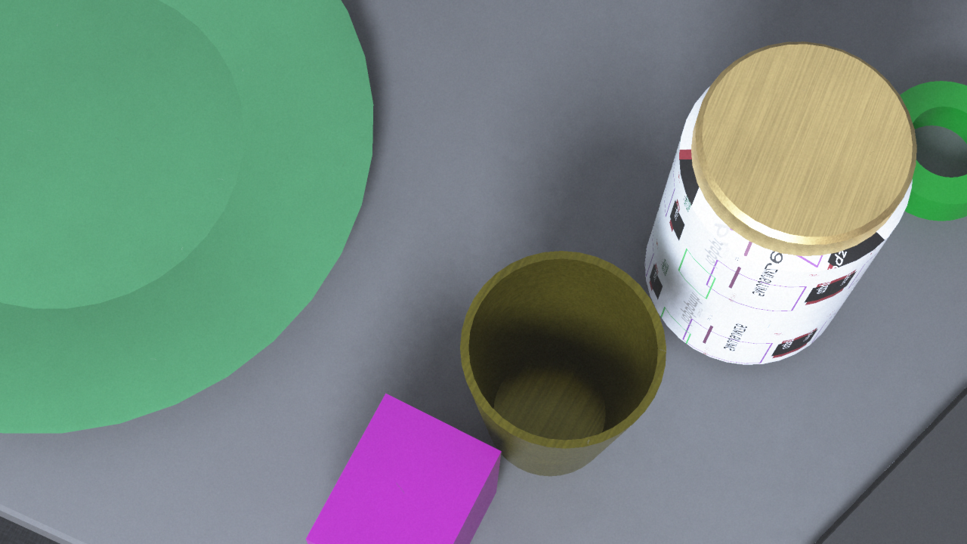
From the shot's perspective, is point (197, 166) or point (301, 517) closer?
point (301, 517)

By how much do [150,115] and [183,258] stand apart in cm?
6.6

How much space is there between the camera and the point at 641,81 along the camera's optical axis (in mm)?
735

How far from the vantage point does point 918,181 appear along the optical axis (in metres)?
0.701

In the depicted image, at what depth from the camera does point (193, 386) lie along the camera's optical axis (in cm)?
66.9

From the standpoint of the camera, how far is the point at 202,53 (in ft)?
2.397

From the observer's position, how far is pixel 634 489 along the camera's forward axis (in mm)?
675

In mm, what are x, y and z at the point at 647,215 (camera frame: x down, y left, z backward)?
(-23, -69, -714)

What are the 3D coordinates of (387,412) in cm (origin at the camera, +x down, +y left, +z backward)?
(5.0, 3.4, -61.3)

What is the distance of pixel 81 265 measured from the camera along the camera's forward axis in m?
0.698

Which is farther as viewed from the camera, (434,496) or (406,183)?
(406,183)

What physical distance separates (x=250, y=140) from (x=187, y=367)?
0.104 metres

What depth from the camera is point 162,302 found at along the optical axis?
0.689m

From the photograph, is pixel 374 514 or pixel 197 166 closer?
pixel 374 514

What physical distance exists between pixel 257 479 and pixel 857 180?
0.262 m

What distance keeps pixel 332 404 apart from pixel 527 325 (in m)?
0.088

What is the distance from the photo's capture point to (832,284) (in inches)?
23.74

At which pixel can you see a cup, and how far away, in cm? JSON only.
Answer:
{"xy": [561, 358], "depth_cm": 68.7}
